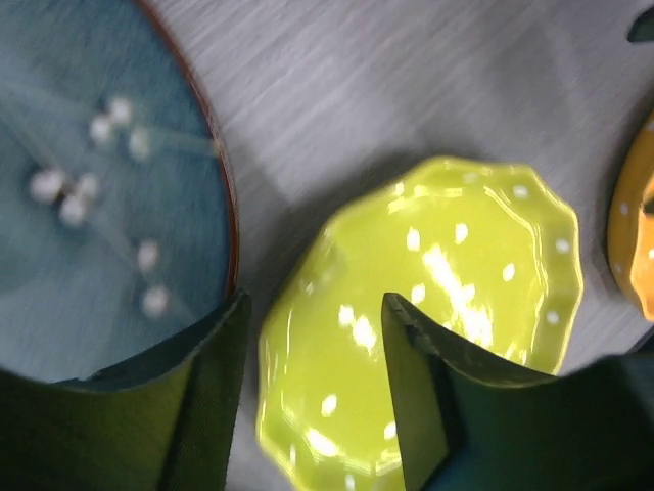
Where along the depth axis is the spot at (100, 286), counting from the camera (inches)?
Roughly 5.4 inches from the viewpoint.
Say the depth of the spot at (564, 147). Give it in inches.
Close to 8.7 inches.
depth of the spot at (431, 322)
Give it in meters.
Somewhere near 0.107 meters.
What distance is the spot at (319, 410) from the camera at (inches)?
Looks like 7.8 inches.
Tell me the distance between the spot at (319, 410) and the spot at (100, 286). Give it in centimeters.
Roughly 11.6 centimeters.
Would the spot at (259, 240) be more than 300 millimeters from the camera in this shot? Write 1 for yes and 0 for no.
0
